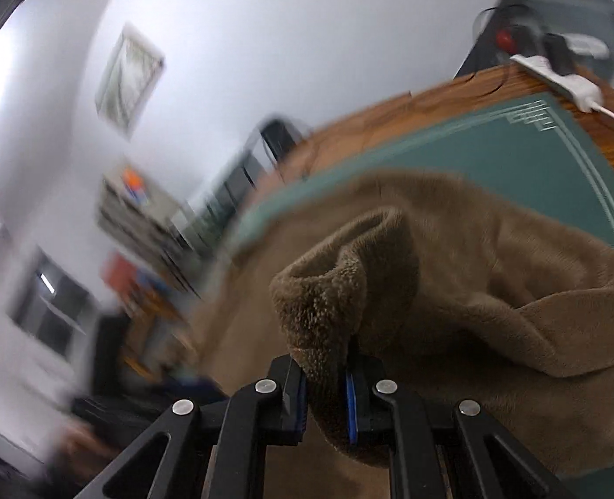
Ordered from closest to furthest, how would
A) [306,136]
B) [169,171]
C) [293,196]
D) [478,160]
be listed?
1. [478,160]
2. [293,196]
3. [306,136]
4. [169,171]

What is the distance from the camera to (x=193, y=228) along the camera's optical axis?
2.955 meters

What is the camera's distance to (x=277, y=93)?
74.75 inches

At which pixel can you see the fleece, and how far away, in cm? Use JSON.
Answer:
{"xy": [333, 301], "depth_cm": 9.1}

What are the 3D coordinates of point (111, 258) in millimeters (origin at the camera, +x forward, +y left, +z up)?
(3432, 3084, -86)

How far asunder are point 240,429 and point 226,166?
2.897 metres

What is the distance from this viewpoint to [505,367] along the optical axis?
0.131 metres

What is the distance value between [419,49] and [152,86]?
93.86 inches

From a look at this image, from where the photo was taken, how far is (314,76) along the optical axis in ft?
5.612

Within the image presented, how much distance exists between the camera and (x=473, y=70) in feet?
4.169

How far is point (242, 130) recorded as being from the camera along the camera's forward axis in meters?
2.266

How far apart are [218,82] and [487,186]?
7.681 feet

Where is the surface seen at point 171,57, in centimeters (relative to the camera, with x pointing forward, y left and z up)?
(173.3, 123.0, 172.2)

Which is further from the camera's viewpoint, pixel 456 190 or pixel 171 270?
pixel 171 270

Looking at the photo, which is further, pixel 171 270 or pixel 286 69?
pixel 171 270

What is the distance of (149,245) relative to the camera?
342.1 centimetres

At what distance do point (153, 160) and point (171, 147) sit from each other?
437 mm

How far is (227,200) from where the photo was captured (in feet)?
8.258
